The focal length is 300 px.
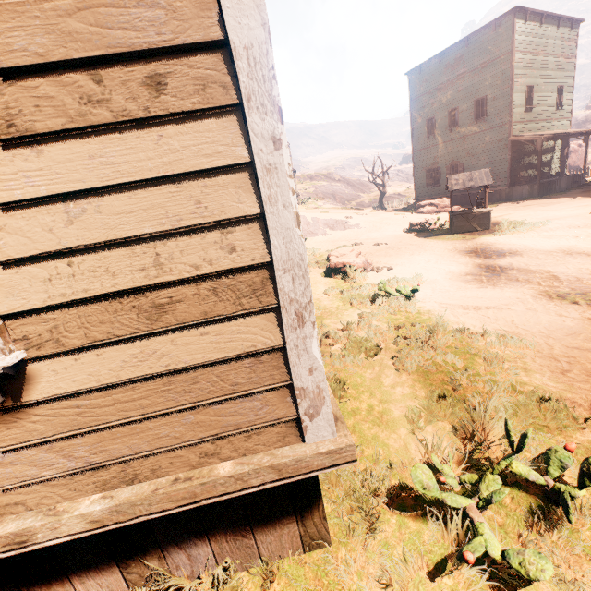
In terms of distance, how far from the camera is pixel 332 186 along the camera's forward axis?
4788cm

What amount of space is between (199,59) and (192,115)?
20 centimetres

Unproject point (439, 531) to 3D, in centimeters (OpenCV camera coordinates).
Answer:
(98, 162, 202)

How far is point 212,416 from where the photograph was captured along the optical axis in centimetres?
154

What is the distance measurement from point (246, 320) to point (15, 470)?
4.48ft

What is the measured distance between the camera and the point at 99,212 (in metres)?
1.22

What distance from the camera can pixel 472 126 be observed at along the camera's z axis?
21516 mm

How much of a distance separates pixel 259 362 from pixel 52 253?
3.31 feet

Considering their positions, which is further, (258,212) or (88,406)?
(88,406)

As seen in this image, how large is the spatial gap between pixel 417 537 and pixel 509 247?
30.7ft

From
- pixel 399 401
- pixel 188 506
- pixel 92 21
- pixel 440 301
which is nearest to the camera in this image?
pixel 92 21

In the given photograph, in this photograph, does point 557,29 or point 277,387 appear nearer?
point 277,387

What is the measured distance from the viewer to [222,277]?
53.6 inches

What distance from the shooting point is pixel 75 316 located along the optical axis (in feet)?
4.31

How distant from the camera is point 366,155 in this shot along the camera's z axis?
77625 millimetres

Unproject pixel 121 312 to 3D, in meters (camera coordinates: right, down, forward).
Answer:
(-0.79, 0.08, 1.33)

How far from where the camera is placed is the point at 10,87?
1073mm

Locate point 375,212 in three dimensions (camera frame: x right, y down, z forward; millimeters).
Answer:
(6580, -6809, 24344)

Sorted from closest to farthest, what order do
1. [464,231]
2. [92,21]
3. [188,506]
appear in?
[92,21] < [188,506] < [464,231]

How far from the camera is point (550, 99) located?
21.0 meters

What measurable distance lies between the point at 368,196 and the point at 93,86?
4959 cm

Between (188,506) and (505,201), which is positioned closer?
(188,506)

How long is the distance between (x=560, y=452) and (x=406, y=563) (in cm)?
139
